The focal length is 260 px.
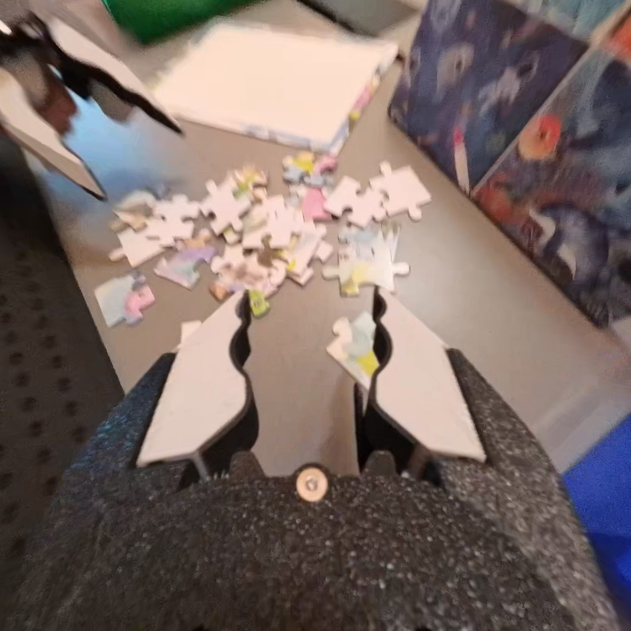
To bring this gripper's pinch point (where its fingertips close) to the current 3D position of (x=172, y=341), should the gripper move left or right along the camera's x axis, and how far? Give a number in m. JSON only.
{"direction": "left", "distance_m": 0.122}

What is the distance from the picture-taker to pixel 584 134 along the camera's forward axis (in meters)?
0.175

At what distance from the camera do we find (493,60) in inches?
8.07

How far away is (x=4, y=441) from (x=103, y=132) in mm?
363

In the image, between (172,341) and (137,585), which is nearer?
(137,585)

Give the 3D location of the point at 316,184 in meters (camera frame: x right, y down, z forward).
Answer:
(0.001, -0.137, 0.276)

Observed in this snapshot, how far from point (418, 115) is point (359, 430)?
310 millimetres

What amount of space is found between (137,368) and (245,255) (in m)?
0.134

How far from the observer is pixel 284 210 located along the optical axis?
26.4 cm

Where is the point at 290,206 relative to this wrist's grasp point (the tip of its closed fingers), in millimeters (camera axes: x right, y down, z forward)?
(-25, -95, 115)

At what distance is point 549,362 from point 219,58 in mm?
543

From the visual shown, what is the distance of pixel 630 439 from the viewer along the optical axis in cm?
15.7

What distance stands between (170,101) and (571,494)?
0.552 metres

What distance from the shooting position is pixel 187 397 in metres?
0.073

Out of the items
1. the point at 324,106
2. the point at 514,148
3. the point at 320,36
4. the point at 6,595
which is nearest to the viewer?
the point at 6,595

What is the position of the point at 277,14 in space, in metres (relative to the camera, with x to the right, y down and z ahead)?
(-0.059, -0.471, 0.414)

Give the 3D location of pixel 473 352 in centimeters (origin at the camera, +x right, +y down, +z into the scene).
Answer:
(12.1, 2.8, 20.2)

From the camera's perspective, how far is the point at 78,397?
0.197m

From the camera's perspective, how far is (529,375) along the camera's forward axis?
0.193m

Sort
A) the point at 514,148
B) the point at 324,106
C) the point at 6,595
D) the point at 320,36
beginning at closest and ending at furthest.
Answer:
the point at 6,595, the point at 514,148, the point at 324,106, the point at 320,36

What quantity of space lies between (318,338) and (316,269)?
65mm

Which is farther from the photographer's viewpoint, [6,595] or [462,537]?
[6,595]

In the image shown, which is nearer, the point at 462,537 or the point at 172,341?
the point at 462,537

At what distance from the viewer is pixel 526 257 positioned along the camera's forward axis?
0.227 m

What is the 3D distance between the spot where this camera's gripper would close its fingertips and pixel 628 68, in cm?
22.2

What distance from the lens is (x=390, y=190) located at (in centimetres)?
26.6

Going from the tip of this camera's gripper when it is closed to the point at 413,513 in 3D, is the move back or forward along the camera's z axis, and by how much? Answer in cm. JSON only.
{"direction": "back", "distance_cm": 10.5}
